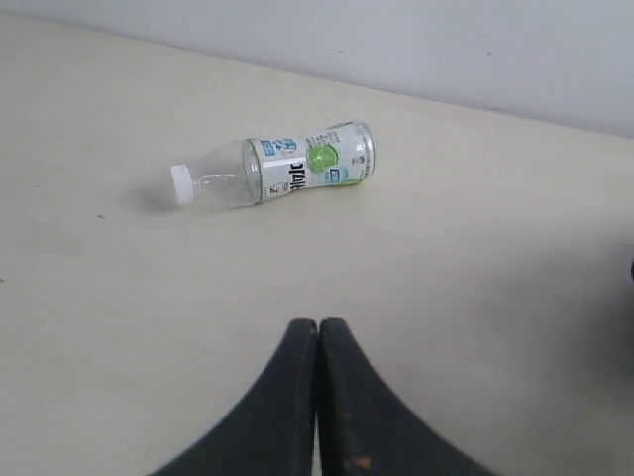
Roughly how much farther back than the spot at column 21, row 141 is the spot at column 380, row 92? In inches, please. Number only. 6.6
Roughly how much farther back than the spot at column 54, row 307 is the bottle at column 277, row 171? In inches, please. Number only. 3.1
Roughly how much farther back than the spot at column 247, row 310 is the spot at column 372, row 116? In inches, please. Number only. 10.0
Roughly how much farther back than the spot at column 500, row 284 is the spot at column 552, row 85? In inches, please. Number only. 8.3
How much distance lies between the bottle at column 277, row 171 and the spot at column 372, row 116, point to point? In inches, please. Number only. 9.7
The spot at column 54, row 307 is how far from the spot at column 552, row 85? In inches, please. Number only. 26.7
